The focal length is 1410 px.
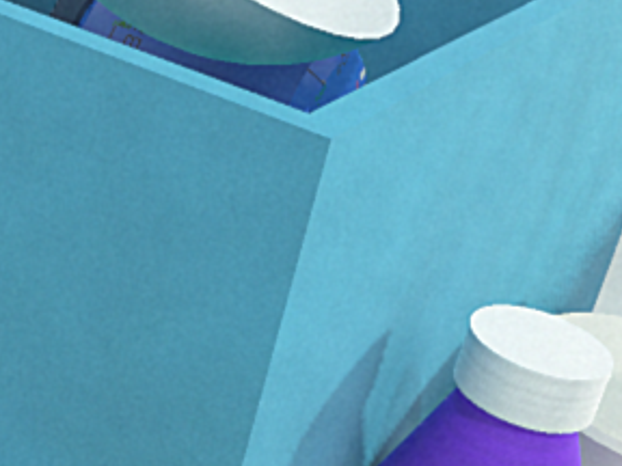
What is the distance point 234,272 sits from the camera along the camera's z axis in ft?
0.801

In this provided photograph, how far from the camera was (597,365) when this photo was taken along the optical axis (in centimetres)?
31.0

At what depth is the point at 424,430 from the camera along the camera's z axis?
0.323m

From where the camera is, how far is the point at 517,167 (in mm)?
375
